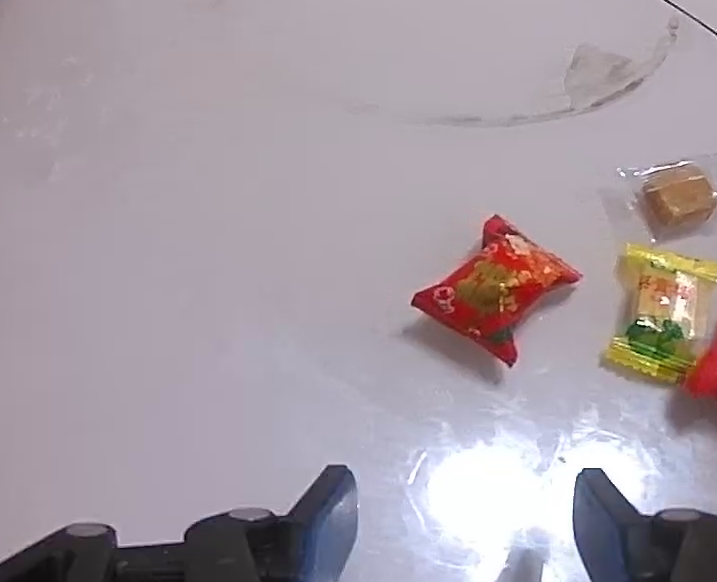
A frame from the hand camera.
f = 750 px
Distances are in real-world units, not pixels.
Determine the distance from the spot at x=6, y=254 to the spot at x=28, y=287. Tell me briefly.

Just about 18 millimeters.

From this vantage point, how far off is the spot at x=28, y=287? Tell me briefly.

About 232 millimeters from the camera.

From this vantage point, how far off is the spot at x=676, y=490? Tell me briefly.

196 millimeters or so.

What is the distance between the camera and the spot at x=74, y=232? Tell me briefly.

243 millimeters, roughly.

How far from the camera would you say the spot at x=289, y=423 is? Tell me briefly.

Roughly 209 millimeters from the viewpoint.

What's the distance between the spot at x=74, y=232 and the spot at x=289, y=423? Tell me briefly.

approx 102 millimeters

